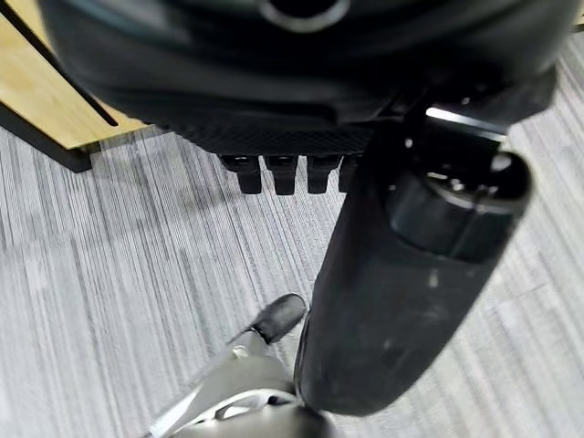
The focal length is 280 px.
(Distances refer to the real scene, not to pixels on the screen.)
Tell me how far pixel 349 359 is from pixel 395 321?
1.8cm

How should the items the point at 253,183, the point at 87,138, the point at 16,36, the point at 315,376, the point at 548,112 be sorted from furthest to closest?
the point at 548,112
the point at 87,138
the point at 16,36
the point at 253,183
the point at 315,376

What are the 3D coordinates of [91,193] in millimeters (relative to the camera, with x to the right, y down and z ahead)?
(-489, -80, 628)

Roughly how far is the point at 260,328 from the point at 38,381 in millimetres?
457

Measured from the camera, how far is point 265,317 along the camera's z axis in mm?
569

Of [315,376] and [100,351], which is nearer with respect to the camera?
[315,376]

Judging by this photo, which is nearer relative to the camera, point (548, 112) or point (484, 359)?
point (484, 359)

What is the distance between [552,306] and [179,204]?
0.89m

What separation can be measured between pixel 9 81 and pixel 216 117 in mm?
559

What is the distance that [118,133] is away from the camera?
0.57 metres

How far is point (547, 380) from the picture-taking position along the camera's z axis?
598mm

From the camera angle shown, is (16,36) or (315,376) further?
(16,36)

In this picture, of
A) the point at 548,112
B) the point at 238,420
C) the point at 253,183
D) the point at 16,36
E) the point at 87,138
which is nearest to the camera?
the point at 253,183

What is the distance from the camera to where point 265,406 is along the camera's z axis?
0.19 metres

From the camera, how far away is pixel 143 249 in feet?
1.99

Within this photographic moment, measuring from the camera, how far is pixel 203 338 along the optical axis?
1.888 feet

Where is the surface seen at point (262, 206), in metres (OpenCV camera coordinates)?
(-0.103, -0.052, 0.646)

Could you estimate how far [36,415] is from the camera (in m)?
0.53

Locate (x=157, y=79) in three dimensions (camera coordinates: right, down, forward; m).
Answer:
(-0.025, -0.025, 0.047)

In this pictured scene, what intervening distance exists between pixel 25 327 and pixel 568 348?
1.18m

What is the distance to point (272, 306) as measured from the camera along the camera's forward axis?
57.5 centimetres

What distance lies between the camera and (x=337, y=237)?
66 millimetres

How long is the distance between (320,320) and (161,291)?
615 millimetres
